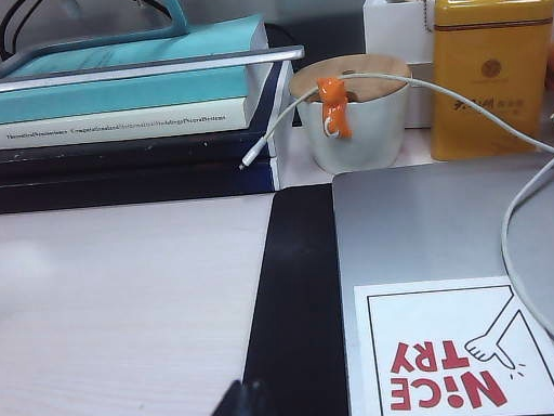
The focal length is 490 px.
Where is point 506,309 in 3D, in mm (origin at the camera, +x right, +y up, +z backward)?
(119, -52, -252)

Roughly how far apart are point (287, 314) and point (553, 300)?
0.15 meters

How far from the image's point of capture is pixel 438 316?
256mm

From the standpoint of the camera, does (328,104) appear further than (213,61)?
No

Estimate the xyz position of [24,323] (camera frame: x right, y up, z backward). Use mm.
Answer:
(-168, -77, -340)

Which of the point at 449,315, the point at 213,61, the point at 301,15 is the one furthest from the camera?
the point at 301,15

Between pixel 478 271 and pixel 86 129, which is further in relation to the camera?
pixel 86 129

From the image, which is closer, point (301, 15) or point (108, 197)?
point (108, 197)

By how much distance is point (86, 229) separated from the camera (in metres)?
0.43

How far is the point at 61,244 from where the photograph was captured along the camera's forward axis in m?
0.41

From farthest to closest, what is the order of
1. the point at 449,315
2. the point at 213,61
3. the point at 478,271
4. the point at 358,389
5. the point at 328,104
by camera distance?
the point at 213,61, the point at 328,104, the point at 478,271, the point at 449,315, the point at 358,389

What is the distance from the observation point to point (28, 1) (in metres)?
0.58

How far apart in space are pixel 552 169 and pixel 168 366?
291 mm

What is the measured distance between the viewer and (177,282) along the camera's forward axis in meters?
0.35

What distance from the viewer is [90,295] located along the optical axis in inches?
13.92

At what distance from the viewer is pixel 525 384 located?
217mm

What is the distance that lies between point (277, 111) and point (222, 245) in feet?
0.49

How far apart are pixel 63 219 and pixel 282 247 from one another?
212 mm

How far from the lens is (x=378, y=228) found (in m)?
0.33

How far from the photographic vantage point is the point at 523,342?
0.23m

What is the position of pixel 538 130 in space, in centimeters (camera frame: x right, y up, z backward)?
(21.2, 6.3, -39.0)

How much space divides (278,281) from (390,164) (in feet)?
0.56

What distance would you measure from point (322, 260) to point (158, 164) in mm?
185
